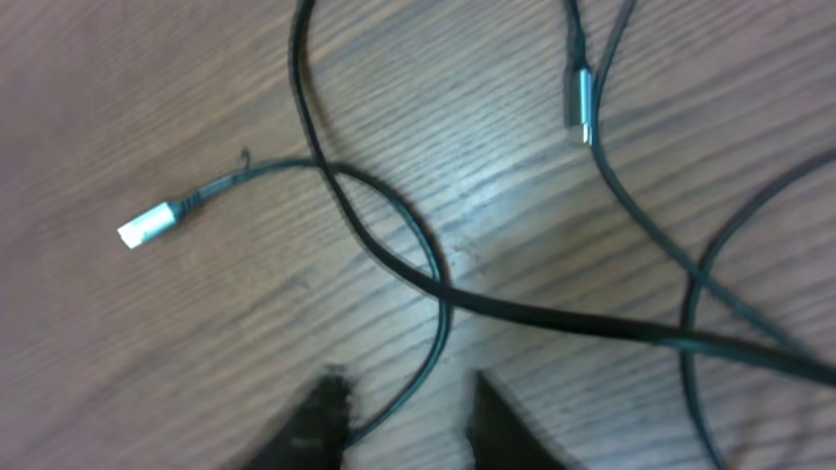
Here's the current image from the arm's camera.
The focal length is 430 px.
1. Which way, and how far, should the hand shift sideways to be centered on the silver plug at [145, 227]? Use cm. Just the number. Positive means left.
+14.2
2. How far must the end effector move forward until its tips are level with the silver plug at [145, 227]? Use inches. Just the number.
5.1
